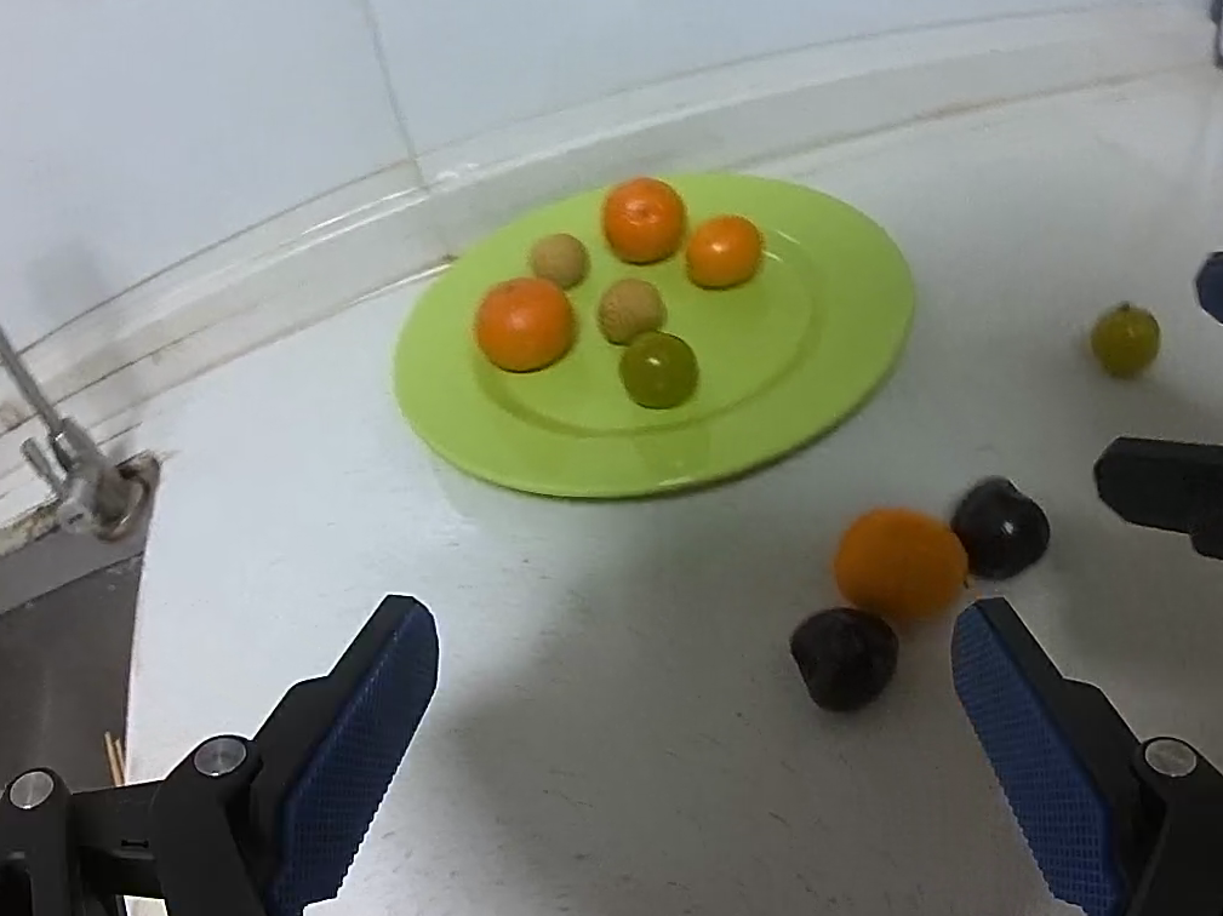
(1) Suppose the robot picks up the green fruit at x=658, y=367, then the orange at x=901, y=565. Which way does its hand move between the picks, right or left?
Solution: Right
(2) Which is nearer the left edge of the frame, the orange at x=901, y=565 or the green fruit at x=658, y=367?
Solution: The green fruit
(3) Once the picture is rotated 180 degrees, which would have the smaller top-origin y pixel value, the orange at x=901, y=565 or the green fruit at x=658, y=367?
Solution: The orange
